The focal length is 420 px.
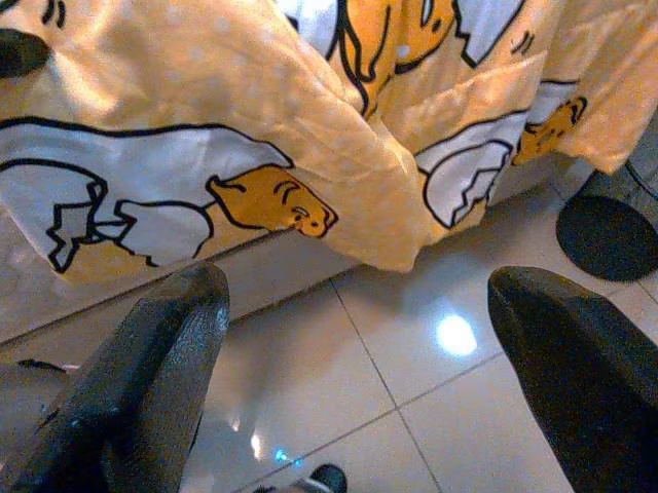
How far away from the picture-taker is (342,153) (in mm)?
359

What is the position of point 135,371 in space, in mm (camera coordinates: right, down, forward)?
(-28, 19, 61)

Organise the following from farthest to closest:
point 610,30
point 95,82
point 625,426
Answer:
point 610,30, point 95,82, point 625,426

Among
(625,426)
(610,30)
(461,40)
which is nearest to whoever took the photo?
(625,426)

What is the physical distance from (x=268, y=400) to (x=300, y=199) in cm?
42.6

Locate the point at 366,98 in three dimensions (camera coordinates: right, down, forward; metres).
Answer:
(0.035, -0.129, 0.371)

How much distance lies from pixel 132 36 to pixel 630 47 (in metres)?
0.573

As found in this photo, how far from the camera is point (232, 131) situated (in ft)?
1.179

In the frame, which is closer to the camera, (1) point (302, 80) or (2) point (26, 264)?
(1) point (302, 80)

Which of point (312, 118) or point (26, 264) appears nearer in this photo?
point (312, 118)

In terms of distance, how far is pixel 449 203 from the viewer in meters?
0.550

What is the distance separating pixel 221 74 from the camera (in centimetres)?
30.5

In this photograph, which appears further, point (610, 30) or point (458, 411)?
point (458, 411)

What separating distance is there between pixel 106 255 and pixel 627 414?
1.433 ft

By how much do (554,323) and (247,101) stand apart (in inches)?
11.71

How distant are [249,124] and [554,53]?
35.6 cm

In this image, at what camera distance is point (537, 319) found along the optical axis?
82mm

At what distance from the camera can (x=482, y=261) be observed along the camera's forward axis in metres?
0.822

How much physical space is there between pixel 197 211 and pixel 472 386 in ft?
1.865

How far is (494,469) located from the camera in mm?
671

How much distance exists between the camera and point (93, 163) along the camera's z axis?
1.098 ft

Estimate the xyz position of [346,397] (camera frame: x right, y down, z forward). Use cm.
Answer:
(3.5, 26.7, 72.4)

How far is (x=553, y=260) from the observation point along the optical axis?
0.824 m
